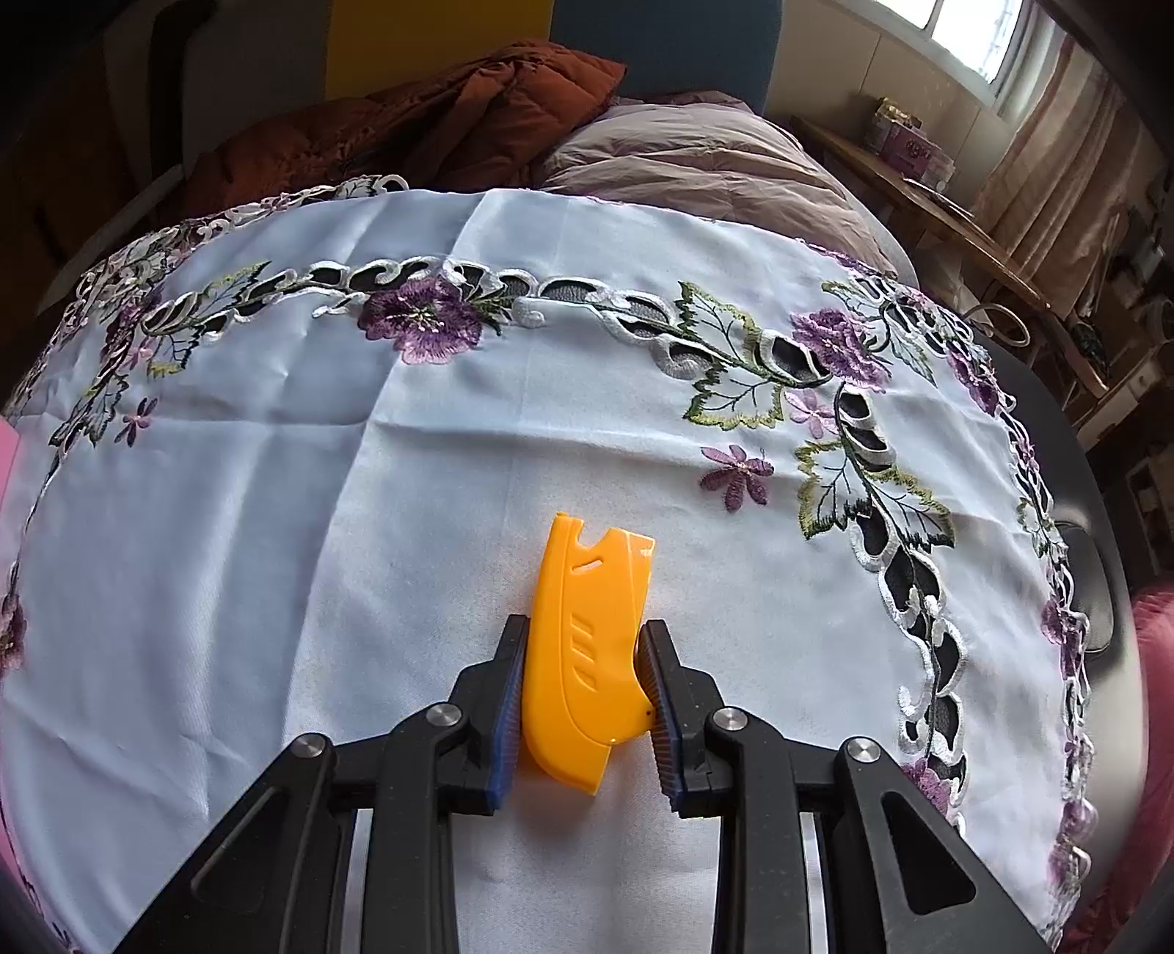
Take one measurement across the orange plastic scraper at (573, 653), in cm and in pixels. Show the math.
Actual span: about 2.6 cm
Opposite edges: (526, 652), (633, 655)
Apparent span = sqrt((633 - 526)^2 + (655 - 652)^2) = 107 px
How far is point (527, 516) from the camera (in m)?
0.139
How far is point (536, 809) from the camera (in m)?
0.101
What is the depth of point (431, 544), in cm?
13.1
